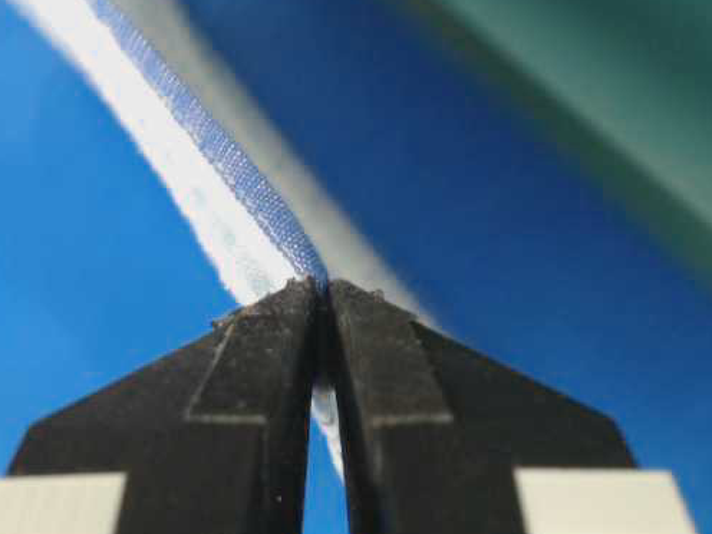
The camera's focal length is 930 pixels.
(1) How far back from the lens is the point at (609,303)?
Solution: Relative to the camera, the point at (609,303) sits at a depth of 42.0 cm.
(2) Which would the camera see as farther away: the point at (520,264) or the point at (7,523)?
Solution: From the camera's viewpoint, the farther of the point at (520,264) and the point at (7,523) is the point at (520,264).
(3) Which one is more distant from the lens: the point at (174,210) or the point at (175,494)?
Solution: Between the point at (174,210) and the point at (175,494), the object deeper in the scene is the point at (174,210).
